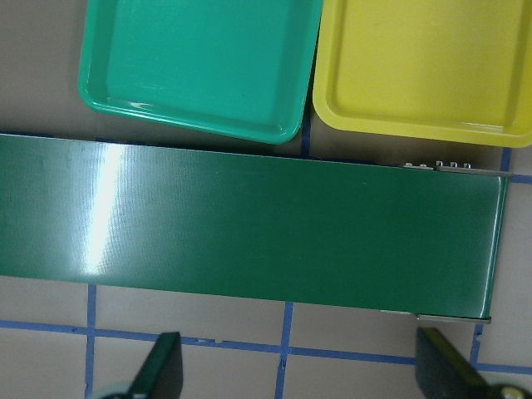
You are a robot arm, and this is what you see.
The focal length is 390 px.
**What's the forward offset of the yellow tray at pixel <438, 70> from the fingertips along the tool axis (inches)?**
About 12 in.

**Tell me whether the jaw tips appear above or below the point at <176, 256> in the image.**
Below.

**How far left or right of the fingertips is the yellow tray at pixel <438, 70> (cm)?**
Right by 18 cm.

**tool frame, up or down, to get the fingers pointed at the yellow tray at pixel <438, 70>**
Up.

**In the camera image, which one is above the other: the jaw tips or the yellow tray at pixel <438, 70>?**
The yellow tray at pixel <438, 70>.

